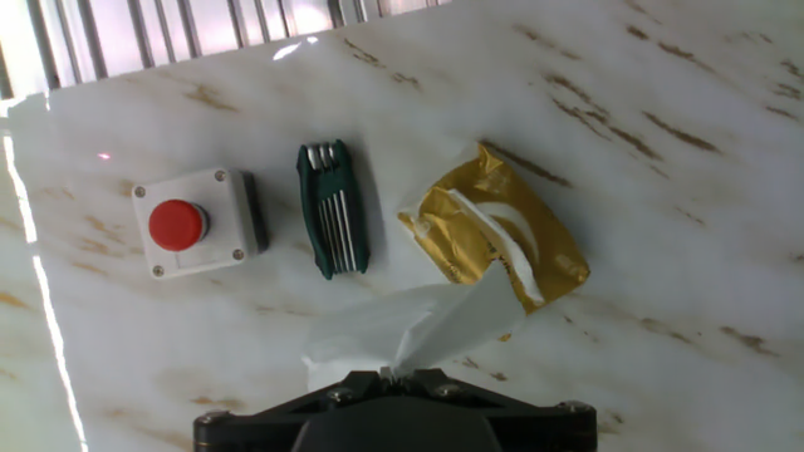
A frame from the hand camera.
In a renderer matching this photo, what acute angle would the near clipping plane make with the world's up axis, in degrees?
86
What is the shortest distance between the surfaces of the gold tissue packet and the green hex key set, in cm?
2.9
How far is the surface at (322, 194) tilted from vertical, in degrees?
82
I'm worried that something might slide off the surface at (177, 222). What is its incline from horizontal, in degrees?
1
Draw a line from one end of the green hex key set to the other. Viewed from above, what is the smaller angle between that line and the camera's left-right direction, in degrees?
82
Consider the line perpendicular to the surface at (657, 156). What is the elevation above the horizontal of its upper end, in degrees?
90
